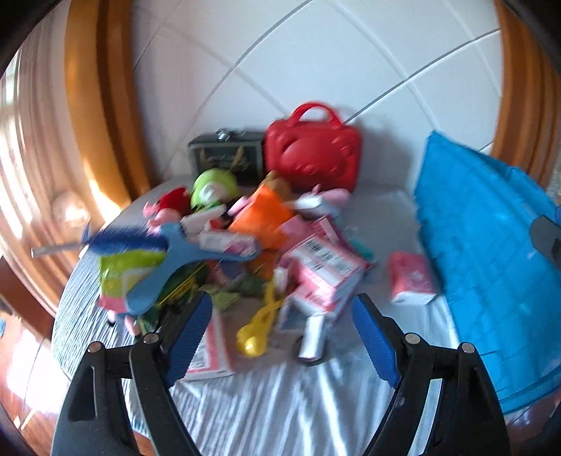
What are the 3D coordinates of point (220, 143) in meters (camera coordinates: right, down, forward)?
(-0.191, -0.301, 0.629)

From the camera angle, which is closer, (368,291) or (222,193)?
(368,291)

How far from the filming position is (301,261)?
1.138 feet

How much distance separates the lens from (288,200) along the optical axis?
547mm

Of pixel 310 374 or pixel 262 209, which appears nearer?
pixel 310 374

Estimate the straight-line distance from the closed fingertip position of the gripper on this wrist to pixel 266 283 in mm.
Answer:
259

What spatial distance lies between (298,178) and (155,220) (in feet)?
1.355

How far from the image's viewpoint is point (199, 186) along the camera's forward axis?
0.530 m

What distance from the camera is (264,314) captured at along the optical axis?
346 mm

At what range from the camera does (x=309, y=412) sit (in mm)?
242

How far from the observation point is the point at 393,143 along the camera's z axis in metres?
0.639

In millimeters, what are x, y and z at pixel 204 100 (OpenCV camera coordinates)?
(-273, -495, 632)

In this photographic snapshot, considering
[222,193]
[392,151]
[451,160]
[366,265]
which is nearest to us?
[451,160]

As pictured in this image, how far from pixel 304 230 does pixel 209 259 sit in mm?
185

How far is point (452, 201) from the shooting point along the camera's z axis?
0.307 meters

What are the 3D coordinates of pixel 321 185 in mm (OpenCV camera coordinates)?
(124, -155, 622)

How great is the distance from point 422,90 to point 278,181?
606 mm

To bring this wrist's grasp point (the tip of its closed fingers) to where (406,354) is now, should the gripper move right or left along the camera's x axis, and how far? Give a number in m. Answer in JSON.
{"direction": "right", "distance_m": 0.049}

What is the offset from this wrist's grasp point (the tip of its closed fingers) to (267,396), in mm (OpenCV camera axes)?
(-18, 207, 133)

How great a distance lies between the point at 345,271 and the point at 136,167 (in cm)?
87.7

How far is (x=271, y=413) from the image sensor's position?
24.2 cm

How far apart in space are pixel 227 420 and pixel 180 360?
275mm

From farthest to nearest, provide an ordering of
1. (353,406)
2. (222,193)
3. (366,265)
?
(222,193) > (366,265) > (353,406)

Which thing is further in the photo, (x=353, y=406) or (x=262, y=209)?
(x=262, y=209)

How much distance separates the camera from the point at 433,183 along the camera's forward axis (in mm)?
379

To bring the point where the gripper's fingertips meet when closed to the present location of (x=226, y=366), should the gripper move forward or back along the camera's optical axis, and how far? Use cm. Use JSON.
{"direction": "forward", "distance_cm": 13.6}

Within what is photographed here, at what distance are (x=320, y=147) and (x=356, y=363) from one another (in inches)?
20.60
